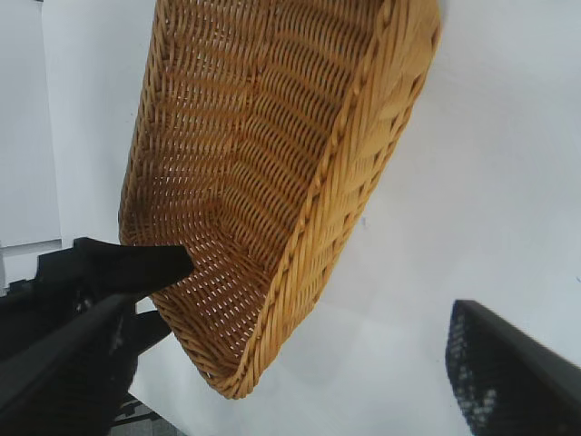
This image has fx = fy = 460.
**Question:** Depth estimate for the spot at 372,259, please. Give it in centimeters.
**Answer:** 29.8 centimeters.

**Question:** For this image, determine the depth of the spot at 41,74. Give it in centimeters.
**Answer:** 68.0 centimeters.

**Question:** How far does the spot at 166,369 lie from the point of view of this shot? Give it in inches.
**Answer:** 20.1 inches.

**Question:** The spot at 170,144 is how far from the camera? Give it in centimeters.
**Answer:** 34.1 centimeters.

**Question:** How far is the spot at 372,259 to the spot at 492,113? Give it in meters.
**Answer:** 0.112 meters.

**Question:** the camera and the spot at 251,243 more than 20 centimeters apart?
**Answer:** Yes.

